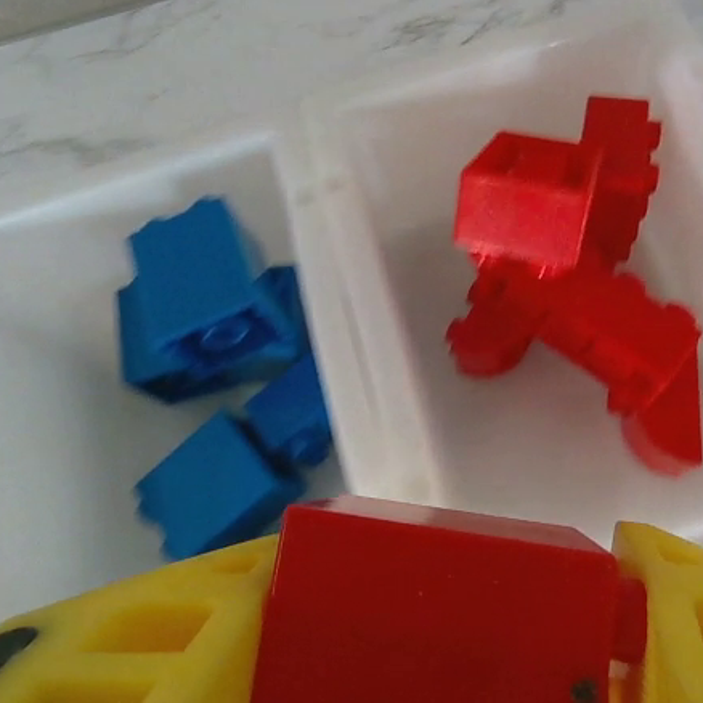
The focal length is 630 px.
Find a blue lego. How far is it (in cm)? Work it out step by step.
Pixel: (214, 493)
Opposite edges: (164, 538), (259, 454)
Size in pixels = sqrt((259 - 164)^2 + (538 - 454)^2) = 127 px
Physical size: about 3.9 cm
Depth = focal length * physical size / size in pixels = 630 * 3.9 / 127 = 19.3 cm
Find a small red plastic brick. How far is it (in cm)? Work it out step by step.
Pixel: (400, 602)
Opposite edges: (267, 600), (617, 600)
Size in pixels = 617 - 267 = 350 px
Physical size: about 3.7 cm
Depth = focal length * physical size / size in pixels = 630 * 3.7 / 350 = 6.7 cm
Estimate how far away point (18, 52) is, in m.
0.335
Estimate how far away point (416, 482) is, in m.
0.148
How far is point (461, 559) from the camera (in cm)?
6.6
